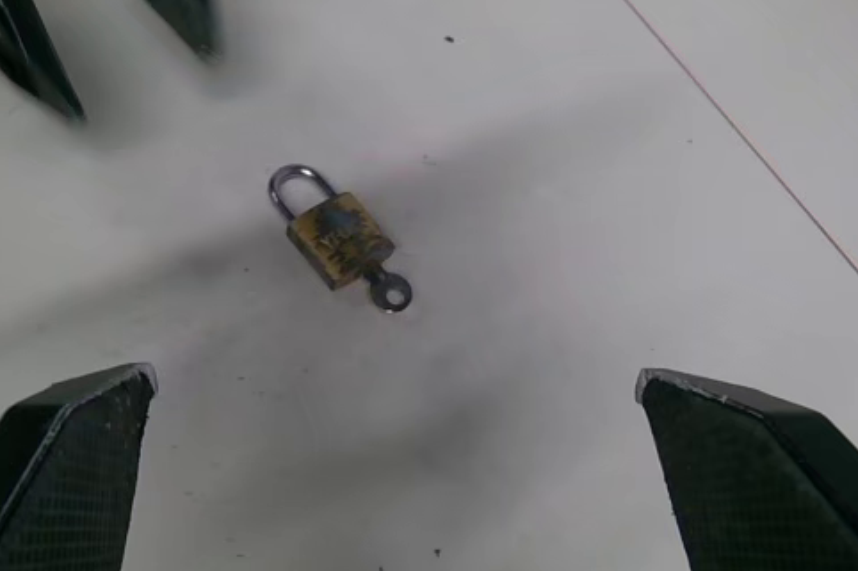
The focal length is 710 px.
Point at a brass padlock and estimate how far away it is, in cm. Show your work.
Position in the image: (337, 233)
Edge pixels: (284, 167), (396, 310)
Size in the image = √((396 − 284)² + (310 − 167)²) = 182 px
True size ≈ 5.7 cm
Distance from the camera = focal length × true size / size in the image = 710 × 5.7 / 182 = 22.2 cm
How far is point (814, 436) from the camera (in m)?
0.070
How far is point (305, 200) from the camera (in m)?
0.215
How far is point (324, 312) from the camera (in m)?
0.201
